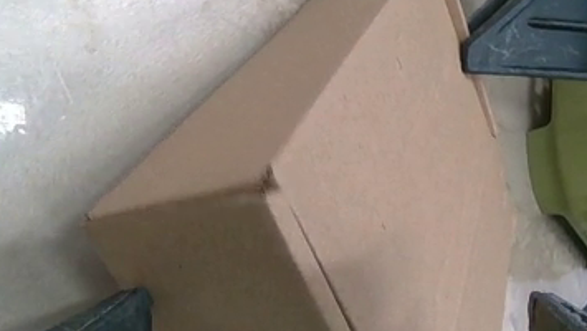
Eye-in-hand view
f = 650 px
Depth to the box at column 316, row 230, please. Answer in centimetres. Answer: 13.8 centimeters
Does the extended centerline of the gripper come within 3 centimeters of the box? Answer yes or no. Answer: yes
